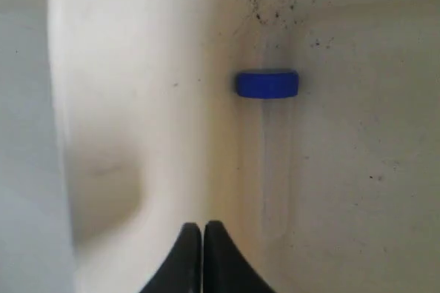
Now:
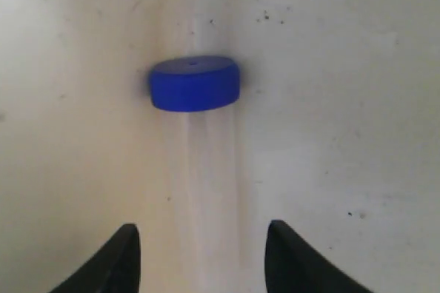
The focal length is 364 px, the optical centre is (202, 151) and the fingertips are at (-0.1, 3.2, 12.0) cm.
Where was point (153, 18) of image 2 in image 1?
[243, 41]
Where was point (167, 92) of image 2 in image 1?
[253, 85]
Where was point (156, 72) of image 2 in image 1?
[243, 73]
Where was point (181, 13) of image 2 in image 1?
[260, 40]
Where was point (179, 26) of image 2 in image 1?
[255, 48]
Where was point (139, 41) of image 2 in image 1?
[234, 54]
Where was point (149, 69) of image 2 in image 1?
[237, 72]
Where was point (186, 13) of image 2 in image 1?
[260, 40]
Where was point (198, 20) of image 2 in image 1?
[268, 45]
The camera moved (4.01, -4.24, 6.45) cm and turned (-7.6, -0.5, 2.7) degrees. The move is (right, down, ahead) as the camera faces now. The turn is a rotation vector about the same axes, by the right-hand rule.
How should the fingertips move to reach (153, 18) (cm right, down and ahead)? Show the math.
In image 1: (243, 41)
Lens distortion: small
Corrected for the turn = (243, 41) rotated by (7.6, 0.5, -2.7) degrees = (242, -16)
Shift in x = 242 - 153 = 89 px
Pixels from centre = 242 - 202 = 40 px
Depth = (focal length × move right - pixels from centre × move ahead) / shift = (364 × 4.01 - 40 × 6.45) / 89 = (1459.64 - 258) / 89 = 1201.64 / 89 = 13.5 cm
Right of the camera = (x - centre x) × depth / focal length = (153 - 202) × 13.5 / 364 = -1.8 cm
Down from the camera = (y - centre y) × depth / focal length = (18 - 151) × 13.5 / 364 = -4.9 cm
Offset = (right, down, depth) - fingertips = (-1.8, -4.9, 13.5) - (-0.1, 3.2, 12.0) = (-1.7, -8.1, 1.5) cm
Between the fingers? no
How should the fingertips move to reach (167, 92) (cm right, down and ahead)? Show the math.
In image 1: (253, 85)
Lens distortion: small
Corrected for the turn = (253, 85) rotated by (7.6, 0.5, -2.7) degrees = (254, 31)
Shift in x = 254 - 167 = 87 px
Pixels from centre = 254 - 202 = 52 px
Depth = (focal length × move right - pixels from centre × move ahead) / shift = (364 × 4.01 - 52 × 6.45) / 87 = (1459.64 - 335.4) / 87 = 1124.24 / 87 = 12.9 cm
Right of the camera = (x - centre x) × depth / focal length = (167 - 202) × 12.9 / 364 = -1.2 cm
Down from the camera = (y - centre y) × depth / focal length = (92 - 151) × 12.9 / 364 = -2.1 cm
Offset = (right, down, depth) - fingertips = (-1.2, -2.1, 12.9) - (-0.1, 3.2, 12.0) = (-1.1, -5.3, 0.9) cm
Between the fingers? no
